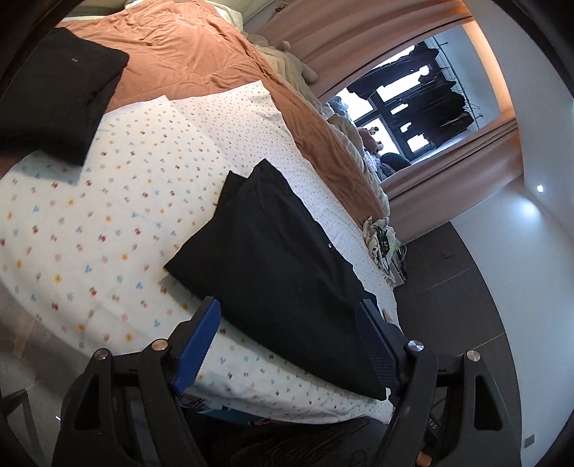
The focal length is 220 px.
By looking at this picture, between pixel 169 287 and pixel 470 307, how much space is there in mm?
2007

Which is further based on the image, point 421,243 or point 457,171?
point 421,243

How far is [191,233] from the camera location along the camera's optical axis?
0.277m

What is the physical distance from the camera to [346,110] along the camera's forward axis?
188.0 centimetres

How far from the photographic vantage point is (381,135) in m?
2.243

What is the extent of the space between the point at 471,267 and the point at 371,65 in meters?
1.862

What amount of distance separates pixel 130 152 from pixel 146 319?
0.721ft

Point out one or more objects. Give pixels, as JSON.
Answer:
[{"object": "orange blanket", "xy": [194, 54]}]

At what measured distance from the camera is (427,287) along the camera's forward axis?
1709 millimetres

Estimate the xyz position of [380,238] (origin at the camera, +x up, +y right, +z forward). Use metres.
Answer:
(0.024, 0.485, 1.055)

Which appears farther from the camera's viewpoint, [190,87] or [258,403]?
[190,87]

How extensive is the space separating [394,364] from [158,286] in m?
0.225

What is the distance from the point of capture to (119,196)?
0.202 m

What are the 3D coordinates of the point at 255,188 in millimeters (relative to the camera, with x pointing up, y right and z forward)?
(102, -55, 406)

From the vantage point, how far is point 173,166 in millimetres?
293

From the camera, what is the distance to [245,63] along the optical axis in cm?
63.8

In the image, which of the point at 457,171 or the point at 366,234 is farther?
the point at 457,171

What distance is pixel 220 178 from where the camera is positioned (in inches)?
14.90
